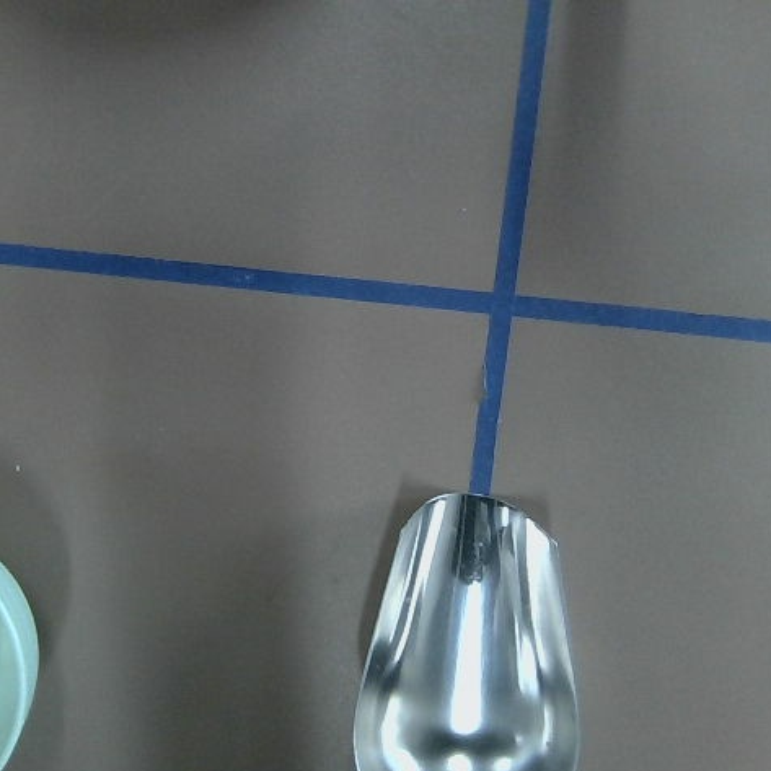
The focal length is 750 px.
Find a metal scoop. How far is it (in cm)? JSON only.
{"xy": [470, 691], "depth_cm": 33.4}
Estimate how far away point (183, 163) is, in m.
0.35
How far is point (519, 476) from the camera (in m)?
0.35
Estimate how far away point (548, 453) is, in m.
0.35
